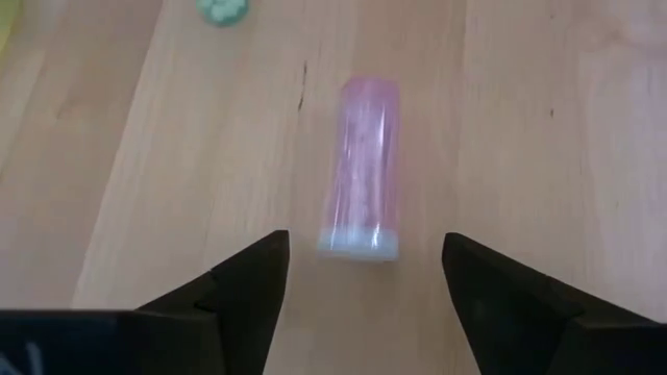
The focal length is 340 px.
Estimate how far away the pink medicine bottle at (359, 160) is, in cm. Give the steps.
Actual size: about 7.3 cm
Edges: (358, 258), (360, 79)
Apparent size = sqrt((360 - 358)^2 + (258 - 79)^2) = 179 px
Distance = focal length * actual size / apparent size = 340 * 7.3 / 179 = 13.9 cm
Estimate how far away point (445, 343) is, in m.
0.114
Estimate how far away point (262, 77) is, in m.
0.142
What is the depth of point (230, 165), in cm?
13.3
